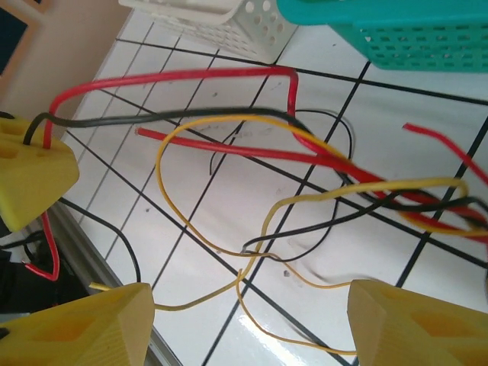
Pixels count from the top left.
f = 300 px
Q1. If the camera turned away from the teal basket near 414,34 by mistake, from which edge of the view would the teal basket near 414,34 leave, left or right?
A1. Right.

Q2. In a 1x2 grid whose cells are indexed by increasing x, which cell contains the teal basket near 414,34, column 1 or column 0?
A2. Column 1.

